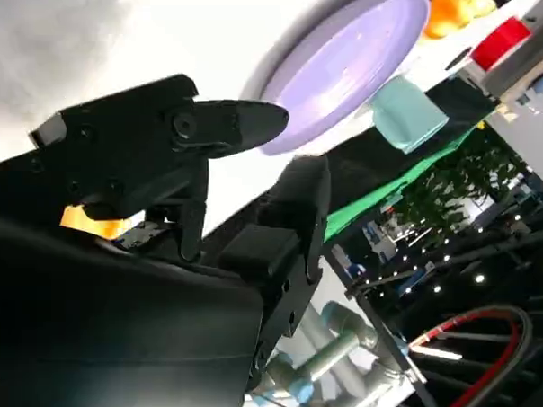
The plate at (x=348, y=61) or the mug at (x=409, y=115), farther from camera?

The mug

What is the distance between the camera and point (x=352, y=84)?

397 millimetres

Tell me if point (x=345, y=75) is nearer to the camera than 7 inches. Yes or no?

No

